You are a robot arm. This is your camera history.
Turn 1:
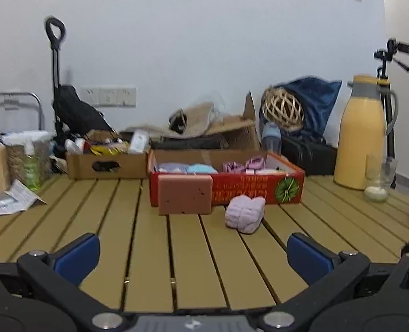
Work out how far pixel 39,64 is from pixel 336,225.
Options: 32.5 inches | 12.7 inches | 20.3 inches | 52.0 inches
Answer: 52.0 inches
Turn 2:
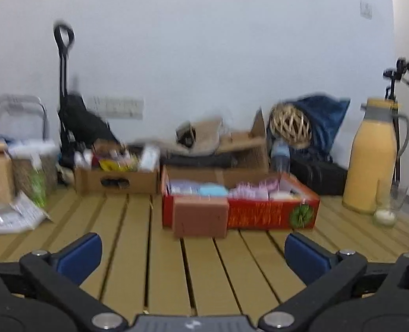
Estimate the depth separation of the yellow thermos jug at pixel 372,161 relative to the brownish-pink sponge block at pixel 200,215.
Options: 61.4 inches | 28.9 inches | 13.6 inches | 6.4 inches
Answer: 6.4 inches
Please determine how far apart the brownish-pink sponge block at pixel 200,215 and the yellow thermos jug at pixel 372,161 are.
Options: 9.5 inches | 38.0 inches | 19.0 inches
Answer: 19.0 inches
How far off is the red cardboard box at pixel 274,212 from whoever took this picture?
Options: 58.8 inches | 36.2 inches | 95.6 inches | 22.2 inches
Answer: 22.2 inches
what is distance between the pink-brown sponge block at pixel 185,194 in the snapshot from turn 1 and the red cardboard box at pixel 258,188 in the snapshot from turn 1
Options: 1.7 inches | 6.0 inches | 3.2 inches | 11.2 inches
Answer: 6.0 inches
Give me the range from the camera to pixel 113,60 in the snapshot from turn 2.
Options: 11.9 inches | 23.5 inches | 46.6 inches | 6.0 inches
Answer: 46.6 inches
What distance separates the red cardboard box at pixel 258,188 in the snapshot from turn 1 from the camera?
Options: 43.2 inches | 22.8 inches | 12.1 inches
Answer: 22.8 inches
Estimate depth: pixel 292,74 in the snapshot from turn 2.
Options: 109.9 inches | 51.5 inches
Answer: 51.5 inches
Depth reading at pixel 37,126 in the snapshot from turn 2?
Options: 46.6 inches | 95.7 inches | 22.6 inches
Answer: 46.6 inches
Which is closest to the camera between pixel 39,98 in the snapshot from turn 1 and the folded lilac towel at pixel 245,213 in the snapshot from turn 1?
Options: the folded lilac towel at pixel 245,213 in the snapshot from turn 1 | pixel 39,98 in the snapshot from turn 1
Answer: the folded lilac towel at pixel 245,213 in the snapshot from turn 1
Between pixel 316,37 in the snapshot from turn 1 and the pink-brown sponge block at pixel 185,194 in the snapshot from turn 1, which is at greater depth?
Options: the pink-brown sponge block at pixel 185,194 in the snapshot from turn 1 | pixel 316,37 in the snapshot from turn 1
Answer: pixel 316,37 in the snapshot from turn 1
